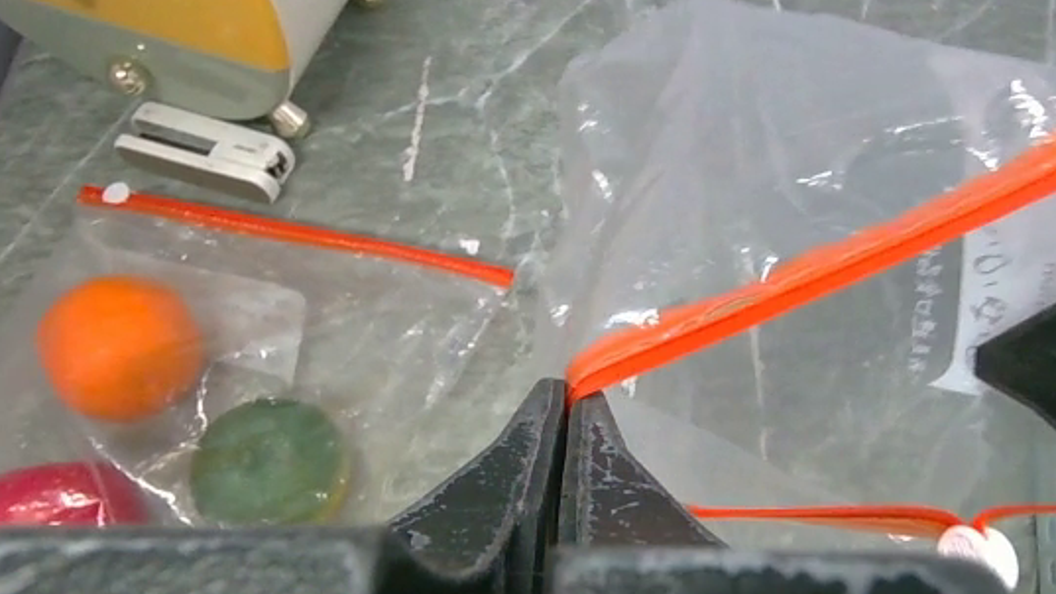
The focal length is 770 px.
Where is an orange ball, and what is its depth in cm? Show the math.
Location: (120, 339)
Endpoints: (87, 281), (152, 411)
Span in the image = sqrt((152 - 87)^2 + (411 - 281)^2) = 145 px
Real span ≈ 7.5 cm
Distance from the camera = focal length * real span / span in the image = 770 * 7.5 / 145 = 39.8 cm
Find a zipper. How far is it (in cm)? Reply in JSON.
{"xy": [217, 217], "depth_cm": 46.5}
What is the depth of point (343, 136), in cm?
52.1
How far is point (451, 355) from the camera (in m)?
0.463
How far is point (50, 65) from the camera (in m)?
0.529
